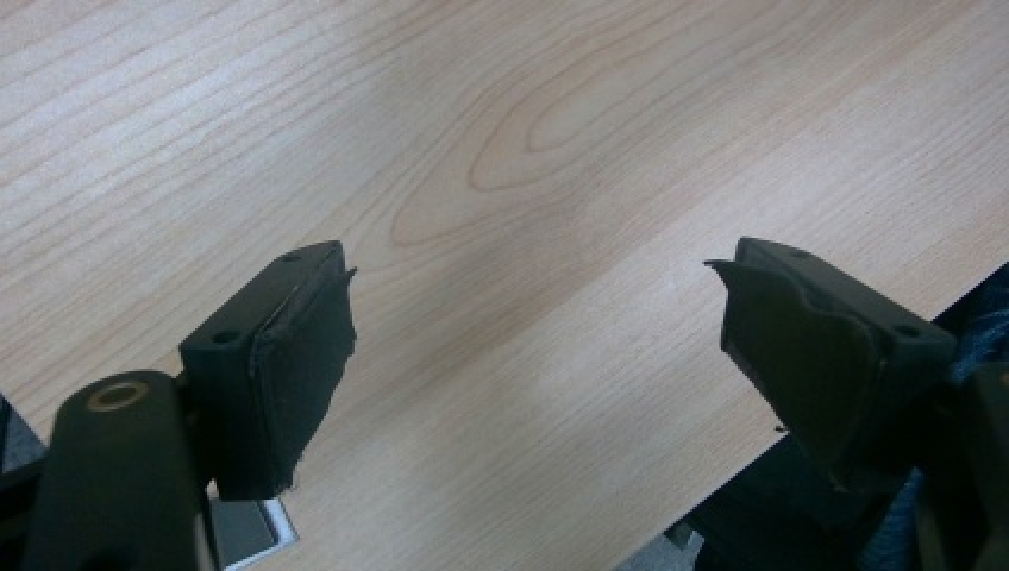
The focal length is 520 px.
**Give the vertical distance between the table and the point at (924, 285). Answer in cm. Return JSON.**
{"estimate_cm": 0.0}

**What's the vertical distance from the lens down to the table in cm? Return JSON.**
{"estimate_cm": 16.1}

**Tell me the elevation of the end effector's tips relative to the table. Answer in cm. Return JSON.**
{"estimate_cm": 5.5}

